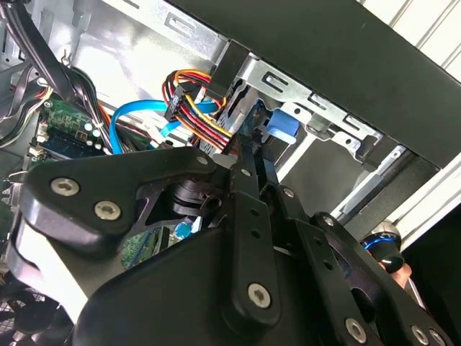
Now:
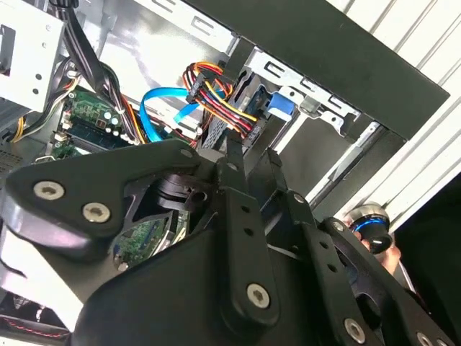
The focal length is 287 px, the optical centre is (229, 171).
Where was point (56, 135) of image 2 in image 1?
[31, 149]
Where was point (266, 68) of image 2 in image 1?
[265, 80]
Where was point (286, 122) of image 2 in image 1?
[289, 144]
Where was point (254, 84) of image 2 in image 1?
[250, 98]
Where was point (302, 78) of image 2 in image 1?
[311, 92]
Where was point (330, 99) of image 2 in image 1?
[346, 119]
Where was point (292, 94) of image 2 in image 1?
[297, 111]
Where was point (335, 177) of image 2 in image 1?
[348, 210]
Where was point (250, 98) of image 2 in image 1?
[245, 114]
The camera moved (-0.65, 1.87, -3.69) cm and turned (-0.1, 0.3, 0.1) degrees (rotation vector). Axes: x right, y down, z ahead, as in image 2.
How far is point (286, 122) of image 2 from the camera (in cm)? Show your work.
Same point in image 1: (289, 144)
Lens distortion: small
Without the rotation = (289, 144) rotated by (0.1, -0.3, -0.1) degrees = (287, 143)
Disparity in y = 143 - 122 = 21 px
Pixels from centre = 143 - 171 = -28 px
Depth = (focal length * move down - pixels from centre * move ahead) / disparity = (287 * 1.87 - (-28) * (-3.69)) / 21 = (536.69 - 103.32) / 21 = 433.37 / 21 = 20.6 cm
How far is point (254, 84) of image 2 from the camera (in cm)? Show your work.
Same point in image 1: (250, 98)
Lens distortion: small
Without the rotation = (250, 98) rotated by (0.1, -0.3, -0.1) degrees = (248, 97)
Disparity in y = 97 - 84 = 13 px
Pixels from centre = 97 - 171 = -74 px
Depth = (focal length * move down - pixels from centre * move ahead) / disparity = (287 * 1.87 - (-74) * (-3.69)) / 13 = (536.69 - 273.06) / 13 = 263.63 / 13 = 20.3 cm
